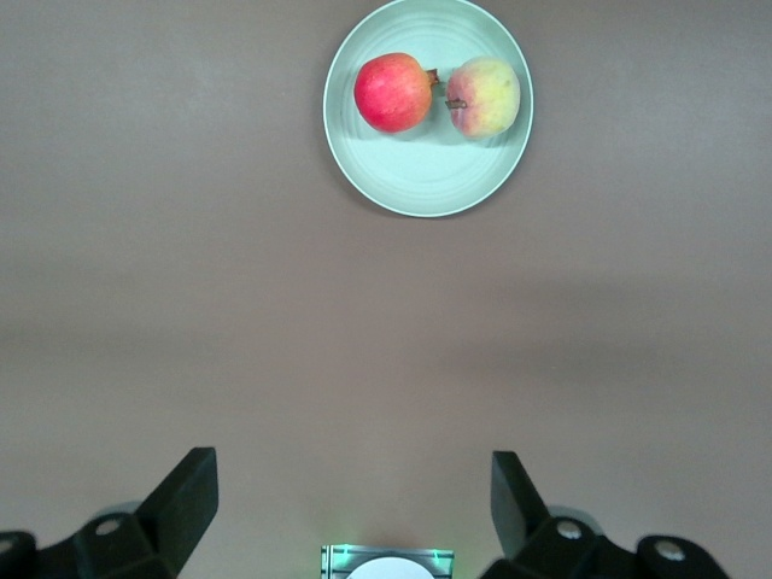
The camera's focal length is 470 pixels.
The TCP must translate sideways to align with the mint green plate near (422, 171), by 5.3 cm right.
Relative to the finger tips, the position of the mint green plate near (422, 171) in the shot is higher.
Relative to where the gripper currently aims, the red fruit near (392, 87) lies 1.7 cm right and 22.2 cm up.
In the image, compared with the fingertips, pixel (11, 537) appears lower.
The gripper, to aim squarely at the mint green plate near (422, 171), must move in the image up.
